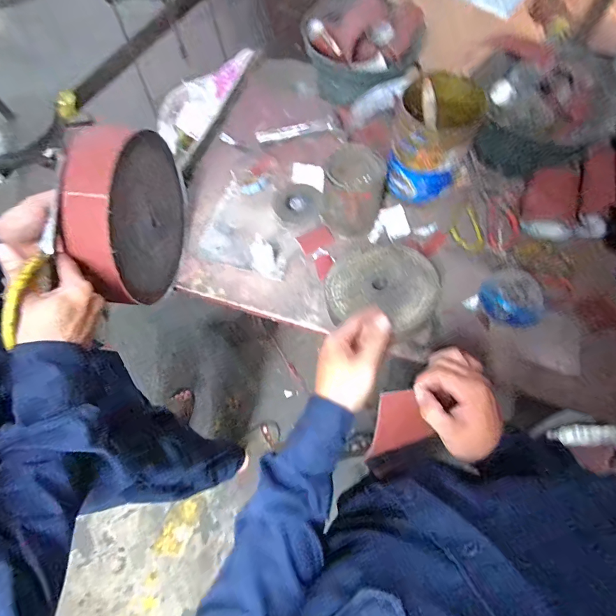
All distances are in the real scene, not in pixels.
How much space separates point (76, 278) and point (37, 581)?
28.5cm

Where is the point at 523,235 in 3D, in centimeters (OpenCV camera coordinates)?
(37.1, -12.4, 68.2)

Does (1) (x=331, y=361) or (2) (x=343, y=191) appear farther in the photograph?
(2) (x=343, y=191)

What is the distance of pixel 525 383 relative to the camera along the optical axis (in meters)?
0.599

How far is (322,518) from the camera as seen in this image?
367 millimetres

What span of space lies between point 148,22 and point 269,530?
2.133 m

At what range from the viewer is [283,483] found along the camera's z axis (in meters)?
0.362

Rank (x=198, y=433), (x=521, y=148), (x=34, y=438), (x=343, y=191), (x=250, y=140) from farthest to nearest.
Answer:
(x=198, y=433) > (x=250, y=140) > (x=521, y=148) > (x=343, y=191) > (x=34, y=438)

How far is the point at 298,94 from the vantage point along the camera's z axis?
2.813ft

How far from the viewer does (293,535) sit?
355mm

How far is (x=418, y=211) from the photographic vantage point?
27.76 inches

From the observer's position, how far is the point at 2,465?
327 mm

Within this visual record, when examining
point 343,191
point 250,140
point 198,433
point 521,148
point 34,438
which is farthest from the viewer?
point 198,433

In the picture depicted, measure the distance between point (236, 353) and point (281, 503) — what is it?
4.226 feet

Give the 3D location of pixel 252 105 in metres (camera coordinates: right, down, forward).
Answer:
(-0.123, -0.440, 0.861)

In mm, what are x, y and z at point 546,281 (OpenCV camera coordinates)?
(388, -42, 645)

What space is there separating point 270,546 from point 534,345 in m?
0.494

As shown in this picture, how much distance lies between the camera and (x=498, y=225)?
690 millimetres

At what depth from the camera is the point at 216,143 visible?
0.811 metres

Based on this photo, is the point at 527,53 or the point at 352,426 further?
the point at 527,53

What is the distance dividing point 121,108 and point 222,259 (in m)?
1.931

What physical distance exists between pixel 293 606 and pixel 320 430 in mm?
148

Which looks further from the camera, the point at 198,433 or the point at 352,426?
the point at 198,433
